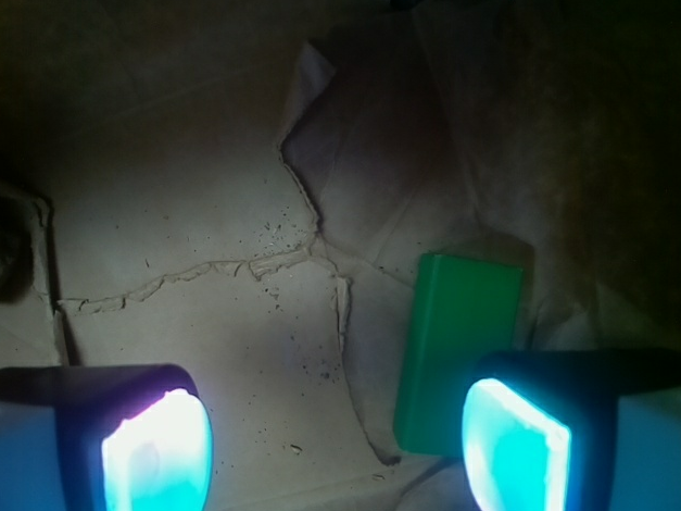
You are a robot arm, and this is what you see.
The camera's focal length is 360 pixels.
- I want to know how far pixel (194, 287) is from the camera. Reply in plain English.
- It's 0.143 meters away.
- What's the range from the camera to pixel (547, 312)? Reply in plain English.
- Roughly 0.140 meters.
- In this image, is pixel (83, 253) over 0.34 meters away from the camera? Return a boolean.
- false
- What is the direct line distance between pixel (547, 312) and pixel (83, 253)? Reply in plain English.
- About 0.192 meters apart.
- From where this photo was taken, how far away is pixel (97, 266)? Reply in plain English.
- Somewhere near 0.143 meters.
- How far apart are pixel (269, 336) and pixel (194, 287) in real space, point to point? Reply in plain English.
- The distance is about 0.037 meters.
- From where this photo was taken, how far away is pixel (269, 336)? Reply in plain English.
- It's about 0.142 meters away.
